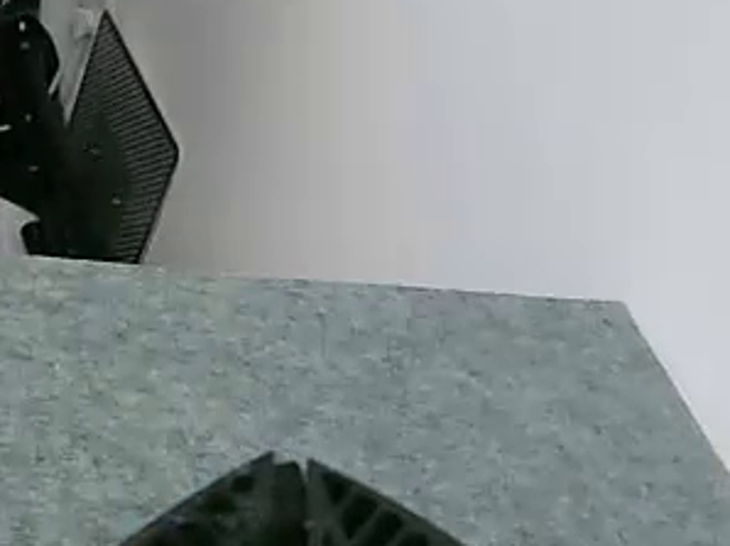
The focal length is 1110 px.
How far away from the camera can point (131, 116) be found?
111.4 centimetres

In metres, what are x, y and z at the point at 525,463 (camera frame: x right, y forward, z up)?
(0.066, 0.451, -0.079)

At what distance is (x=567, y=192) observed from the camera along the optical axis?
0.61 m

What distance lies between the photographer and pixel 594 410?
49.4 cm

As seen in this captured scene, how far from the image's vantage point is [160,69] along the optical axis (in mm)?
1111

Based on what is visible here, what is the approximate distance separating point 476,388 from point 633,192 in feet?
0.49

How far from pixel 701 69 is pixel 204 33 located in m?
0.59

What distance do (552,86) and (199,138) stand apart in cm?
49.0

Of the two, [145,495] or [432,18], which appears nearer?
[145,495]

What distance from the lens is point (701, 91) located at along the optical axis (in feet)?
1.70

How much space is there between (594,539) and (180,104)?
744mm

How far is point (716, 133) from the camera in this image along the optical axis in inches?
20.13

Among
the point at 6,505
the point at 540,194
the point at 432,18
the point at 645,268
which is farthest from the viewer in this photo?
the point at 432,18

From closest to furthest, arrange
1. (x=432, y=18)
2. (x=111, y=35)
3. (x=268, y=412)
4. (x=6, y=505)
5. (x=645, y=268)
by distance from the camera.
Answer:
(x=6, y=505) → (x=268, y=412) → (x=645, y=268) → (x=432, y=18) → (x=111, y=35)

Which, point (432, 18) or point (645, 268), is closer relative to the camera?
point (645, 268)

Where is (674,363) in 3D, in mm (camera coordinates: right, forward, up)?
(150, 532, -44)

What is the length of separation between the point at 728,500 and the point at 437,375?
0.14 metres

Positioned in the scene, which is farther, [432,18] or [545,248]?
[432,18]

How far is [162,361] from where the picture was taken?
427 mm

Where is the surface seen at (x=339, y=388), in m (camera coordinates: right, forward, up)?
(-0.010, 0.450, -0.047)

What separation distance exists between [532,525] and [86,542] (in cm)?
17.1

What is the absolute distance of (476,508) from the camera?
16.62 inches

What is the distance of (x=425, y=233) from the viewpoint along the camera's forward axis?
735 millimetres
